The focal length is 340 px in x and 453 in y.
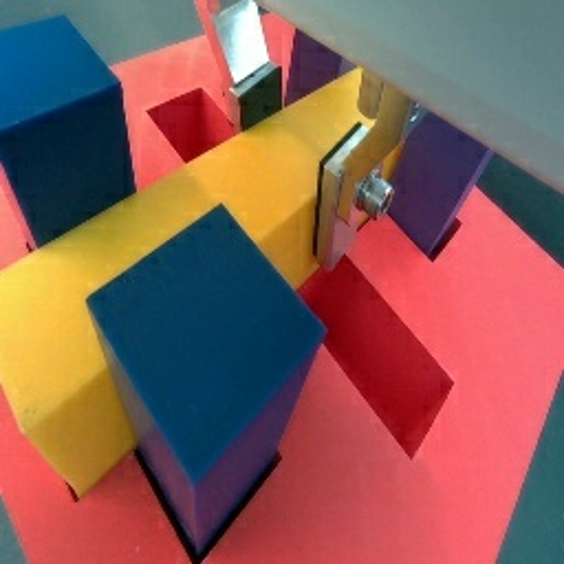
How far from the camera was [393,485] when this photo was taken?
4.42 inches

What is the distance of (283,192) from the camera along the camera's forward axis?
0.364 ft

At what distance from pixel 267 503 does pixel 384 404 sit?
3.49 inches

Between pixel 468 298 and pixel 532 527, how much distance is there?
0.326 ft

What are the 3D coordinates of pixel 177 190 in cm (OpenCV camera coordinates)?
(-3.0, -2.1, 10.4)

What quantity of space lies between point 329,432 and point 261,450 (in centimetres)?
4.8

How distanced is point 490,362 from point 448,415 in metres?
0.03

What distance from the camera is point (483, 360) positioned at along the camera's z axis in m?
0.14

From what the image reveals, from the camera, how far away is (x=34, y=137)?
0.252 ft

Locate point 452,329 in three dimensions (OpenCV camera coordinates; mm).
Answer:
(76, 15, 146)

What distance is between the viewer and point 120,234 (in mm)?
92

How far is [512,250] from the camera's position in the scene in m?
0.18

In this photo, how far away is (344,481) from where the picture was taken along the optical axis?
11.0 cm

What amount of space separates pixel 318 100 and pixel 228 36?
0.141 ft

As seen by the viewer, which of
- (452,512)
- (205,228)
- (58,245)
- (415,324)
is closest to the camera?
(205,228)

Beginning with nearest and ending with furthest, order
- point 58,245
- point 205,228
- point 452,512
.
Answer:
1. point 205,228
2. point 58,245
3. point 452,512

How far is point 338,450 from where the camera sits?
114 mm

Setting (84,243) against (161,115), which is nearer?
(84,243)

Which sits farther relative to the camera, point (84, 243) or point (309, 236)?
point (309, 236)

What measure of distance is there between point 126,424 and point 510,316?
0.16 m

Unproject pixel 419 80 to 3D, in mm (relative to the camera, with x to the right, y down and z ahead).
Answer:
(26, -27, 62)

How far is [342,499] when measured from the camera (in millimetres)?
107

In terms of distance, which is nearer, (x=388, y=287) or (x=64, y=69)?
(x=64, y=69)
